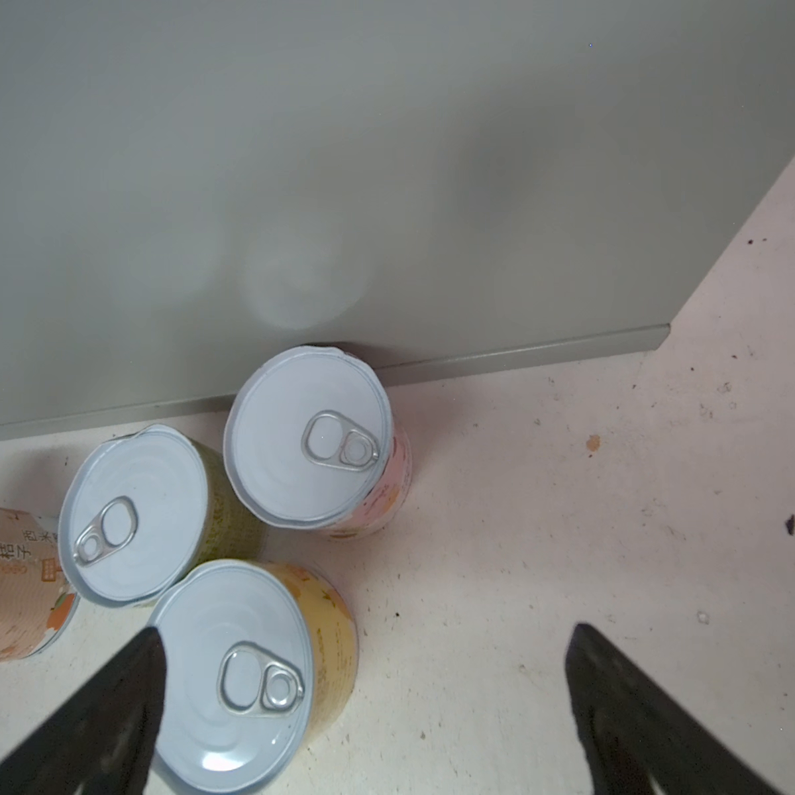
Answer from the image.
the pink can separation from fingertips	10.1 centimeters
